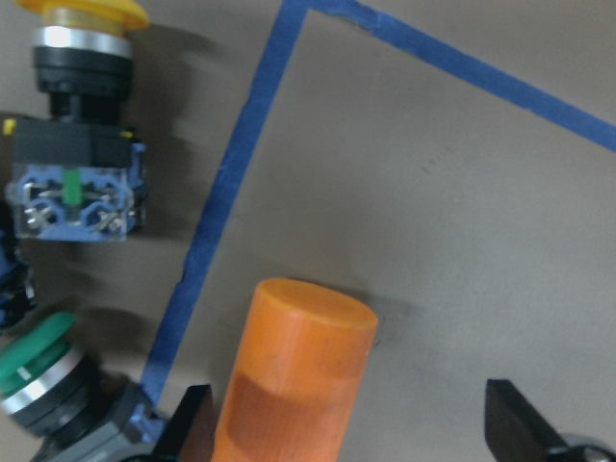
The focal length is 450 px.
- Checking alignment with the orange cylinder: does the arm go left or right?
- Left
- Is the yellow button @ (78, 116) less than 20 centimetres from where the fingers end? True or false?
- True
- Can you tell how far the orange cylinder is from the camera? [cm]
- 15 centimetres
- lateral offset of the green button @ (39, 372) from the gripper fingers? [cm]
- Left: 10 centimetres
